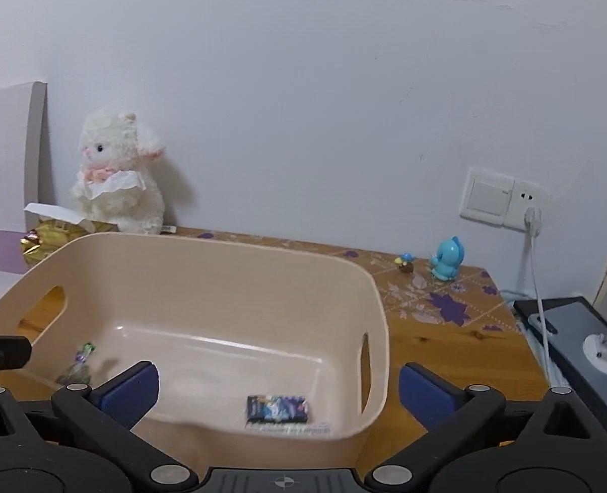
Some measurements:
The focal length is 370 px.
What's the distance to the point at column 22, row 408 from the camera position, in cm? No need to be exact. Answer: 7 centimeters
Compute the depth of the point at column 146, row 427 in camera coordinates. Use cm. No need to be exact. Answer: 17 centimeters
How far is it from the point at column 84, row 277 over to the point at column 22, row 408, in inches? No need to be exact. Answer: 12 inches
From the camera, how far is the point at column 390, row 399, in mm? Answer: 344 millimeters
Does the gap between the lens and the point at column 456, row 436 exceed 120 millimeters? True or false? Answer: false
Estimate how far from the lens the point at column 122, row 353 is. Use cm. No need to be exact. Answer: 35 centimeters
